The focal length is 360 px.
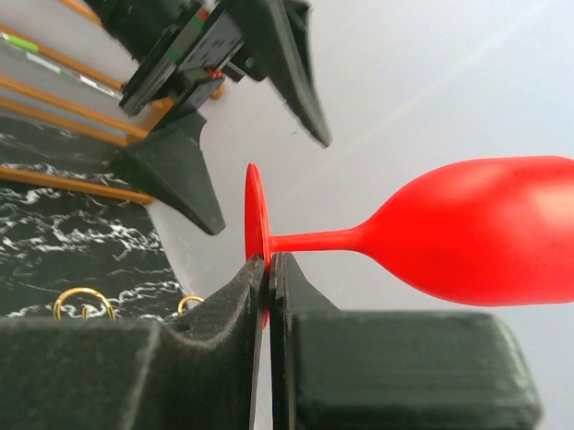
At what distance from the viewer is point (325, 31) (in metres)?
0.666

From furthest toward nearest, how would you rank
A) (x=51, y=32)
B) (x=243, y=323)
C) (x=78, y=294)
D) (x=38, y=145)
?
(x=38, y=145) > (x=51, y=32) > (x=78, y=294) > (x=243, y=323)

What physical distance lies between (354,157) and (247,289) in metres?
0.555

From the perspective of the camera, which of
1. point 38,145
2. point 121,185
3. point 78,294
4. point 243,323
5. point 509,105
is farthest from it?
point 121,185

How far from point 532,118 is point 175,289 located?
683 mm

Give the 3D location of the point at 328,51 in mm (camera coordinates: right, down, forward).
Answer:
(77, -298, 661)

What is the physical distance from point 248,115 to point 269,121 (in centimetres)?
5.0

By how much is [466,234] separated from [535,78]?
0.493 meters

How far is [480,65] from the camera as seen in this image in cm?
54.6

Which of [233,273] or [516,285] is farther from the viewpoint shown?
[233,273]

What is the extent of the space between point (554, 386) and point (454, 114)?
0.403 m

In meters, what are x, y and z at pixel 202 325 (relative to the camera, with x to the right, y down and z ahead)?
(-0.017, 0.023, 0.075)

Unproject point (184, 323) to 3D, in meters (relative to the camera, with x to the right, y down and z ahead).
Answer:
(-0.022, 0.023, 0.077)

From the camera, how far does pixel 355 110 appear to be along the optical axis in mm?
632

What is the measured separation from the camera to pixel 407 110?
59.3cm

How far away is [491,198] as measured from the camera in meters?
0.161

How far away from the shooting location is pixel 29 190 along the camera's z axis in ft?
1.998

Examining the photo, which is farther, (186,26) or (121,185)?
(121,185)

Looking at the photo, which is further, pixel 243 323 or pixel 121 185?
pixel 121 185

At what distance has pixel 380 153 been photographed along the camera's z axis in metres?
0.609

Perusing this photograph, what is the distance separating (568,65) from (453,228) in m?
0.507

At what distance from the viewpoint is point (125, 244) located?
2.313ft

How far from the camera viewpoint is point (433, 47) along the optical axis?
0.580 metres
